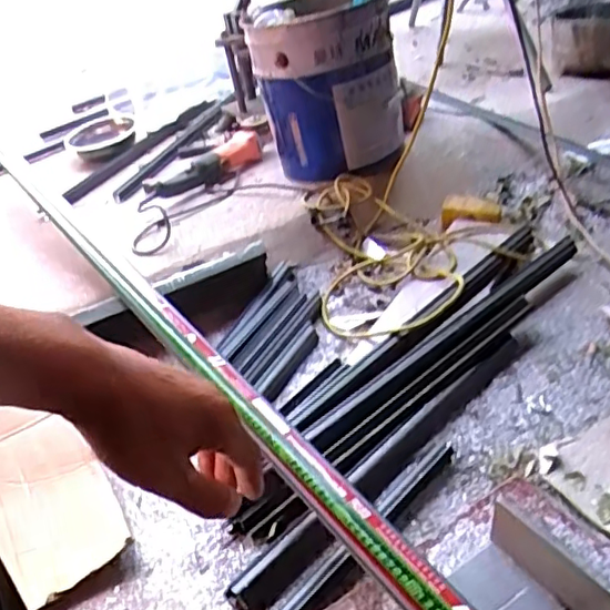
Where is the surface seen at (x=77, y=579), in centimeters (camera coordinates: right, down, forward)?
(-25.9, 31.2, 75.0)

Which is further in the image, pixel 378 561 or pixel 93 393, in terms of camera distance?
pixel 378 561

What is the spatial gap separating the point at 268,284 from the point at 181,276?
0.15m

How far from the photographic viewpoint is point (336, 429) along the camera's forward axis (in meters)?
0.86

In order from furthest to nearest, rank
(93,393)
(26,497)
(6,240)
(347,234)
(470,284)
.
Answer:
(6,240) → (347,234) → (470,284) → (26,497) → (93,393)

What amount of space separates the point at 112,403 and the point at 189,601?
44.6 cm

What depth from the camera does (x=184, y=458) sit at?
40.0 cm

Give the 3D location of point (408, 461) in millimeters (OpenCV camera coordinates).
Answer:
(131, 199, 841)

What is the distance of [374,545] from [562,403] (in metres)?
0.40

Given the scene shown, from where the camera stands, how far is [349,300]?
1118 mm

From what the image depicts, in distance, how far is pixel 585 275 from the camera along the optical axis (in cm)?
108.6

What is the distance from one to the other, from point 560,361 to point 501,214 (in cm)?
36.2

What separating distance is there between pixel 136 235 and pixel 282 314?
394mm

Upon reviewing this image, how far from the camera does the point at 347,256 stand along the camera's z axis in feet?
3.94

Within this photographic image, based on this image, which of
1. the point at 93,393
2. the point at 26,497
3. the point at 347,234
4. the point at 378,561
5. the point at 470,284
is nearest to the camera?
the point at 93,393

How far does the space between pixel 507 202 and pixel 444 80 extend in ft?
2.02

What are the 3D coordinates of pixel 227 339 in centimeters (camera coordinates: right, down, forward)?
(-11.9, 5.4, 102.5)

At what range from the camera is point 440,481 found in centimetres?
81.3

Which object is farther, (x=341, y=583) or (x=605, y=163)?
(x=605, y=163)

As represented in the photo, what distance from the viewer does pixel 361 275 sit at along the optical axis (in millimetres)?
1134

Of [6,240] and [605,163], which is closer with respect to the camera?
[605,163]

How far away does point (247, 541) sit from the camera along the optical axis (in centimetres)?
77.7

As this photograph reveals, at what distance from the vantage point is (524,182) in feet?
4.33
